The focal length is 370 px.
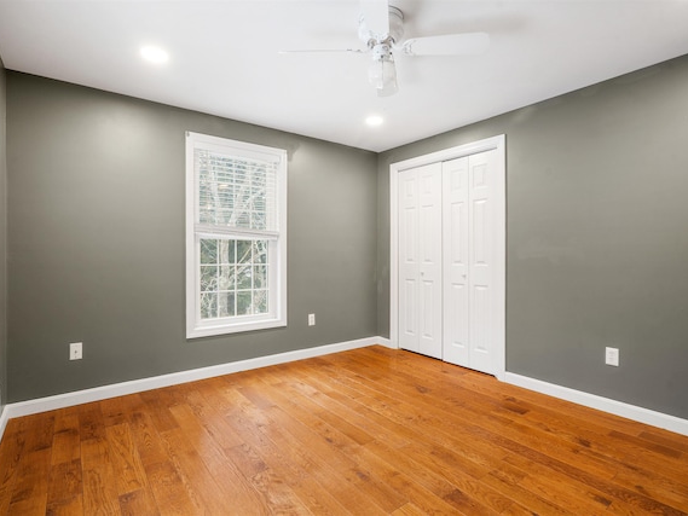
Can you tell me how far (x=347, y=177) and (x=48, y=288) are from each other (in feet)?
9.88

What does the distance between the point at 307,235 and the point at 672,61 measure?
3148 mm

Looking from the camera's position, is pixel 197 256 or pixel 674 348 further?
pixel 197 256

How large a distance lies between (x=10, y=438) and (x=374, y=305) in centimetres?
345

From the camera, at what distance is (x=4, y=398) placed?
2.42 metres

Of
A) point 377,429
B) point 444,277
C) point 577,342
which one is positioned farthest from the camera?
point 444,277

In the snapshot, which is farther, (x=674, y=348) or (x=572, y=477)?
(x=674, y=348)

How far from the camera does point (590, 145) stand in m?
2.87

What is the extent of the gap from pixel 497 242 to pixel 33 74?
12.7ft

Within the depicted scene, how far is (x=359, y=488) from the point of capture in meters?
1.82

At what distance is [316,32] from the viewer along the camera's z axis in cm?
215

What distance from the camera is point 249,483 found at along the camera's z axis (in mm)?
1843

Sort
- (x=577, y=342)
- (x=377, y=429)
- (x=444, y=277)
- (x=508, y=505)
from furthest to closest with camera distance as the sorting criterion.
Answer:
(x=444, y=277) > (x=577, y=342) > (x=377, y=429) > (x=508, y=505)

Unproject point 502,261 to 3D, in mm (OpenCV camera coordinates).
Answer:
(1416, 32, 3392)

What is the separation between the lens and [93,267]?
281 cm

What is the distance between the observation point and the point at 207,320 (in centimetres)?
344

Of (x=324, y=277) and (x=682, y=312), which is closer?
(x=682, y=312)

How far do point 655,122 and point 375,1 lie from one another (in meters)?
2.17

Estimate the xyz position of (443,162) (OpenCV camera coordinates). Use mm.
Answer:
(1031, -997, 3935)

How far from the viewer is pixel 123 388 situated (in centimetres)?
293

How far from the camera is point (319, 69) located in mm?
2579

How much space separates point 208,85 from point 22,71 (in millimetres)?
1251

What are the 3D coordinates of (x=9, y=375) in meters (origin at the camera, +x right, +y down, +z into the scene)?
(-2.30, 0.80, 2.51)
